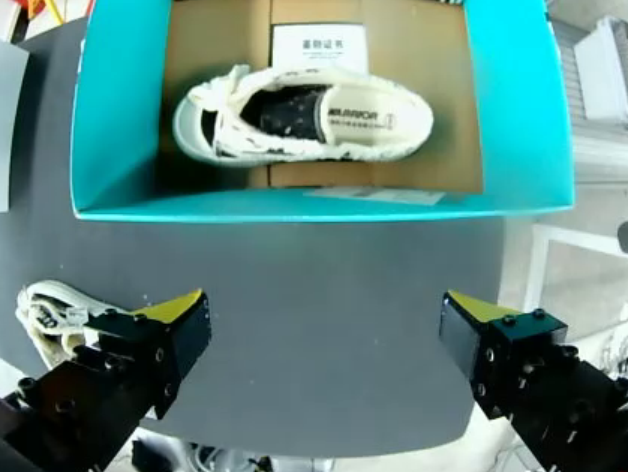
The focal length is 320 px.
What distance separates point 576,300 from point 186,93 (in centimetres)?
160.9

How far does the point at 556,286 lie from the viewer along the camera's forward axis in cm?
105.0

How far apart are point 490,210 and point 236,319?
1.006 ft

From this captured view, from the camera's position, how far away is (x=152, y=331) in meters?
0.078

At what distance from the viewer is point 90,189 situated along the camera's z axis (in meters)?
0.219

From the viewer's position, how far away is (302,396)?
1.282 feet

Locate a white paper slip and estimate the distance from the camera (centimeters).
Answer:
(315, 50), 31.7 centimeters

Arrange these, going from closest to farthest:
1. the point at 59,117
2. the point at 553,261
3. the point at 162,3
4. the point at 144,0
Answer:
the point at 144,0
the point at 162,3
the point at 59,117
the point at 553,261

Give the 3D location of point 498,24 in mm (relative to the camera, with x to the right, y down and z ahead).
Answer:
(194, -213, 234)

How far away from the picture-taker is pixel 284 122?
264 millimetres

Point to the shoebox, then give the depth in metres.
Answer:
(507, 29), 0.221 metres

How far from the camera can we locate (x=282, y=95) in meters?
0.265

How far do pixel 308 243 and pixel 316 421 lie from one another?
0.264m

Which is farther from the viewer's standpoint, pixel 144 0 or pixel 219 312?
pixel 219 312

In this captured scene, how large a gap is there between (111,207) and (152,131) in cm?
11.3

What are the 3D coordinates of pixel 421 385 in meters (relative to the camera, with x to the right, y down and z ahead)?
(0.143, 0.212, 0.385)

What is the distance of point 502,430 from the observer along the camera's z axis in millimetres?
1243

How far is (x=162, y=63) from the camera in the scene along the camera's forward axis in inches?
12.41

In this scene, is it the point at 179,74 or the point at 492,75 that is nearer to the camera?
the point at 492,75
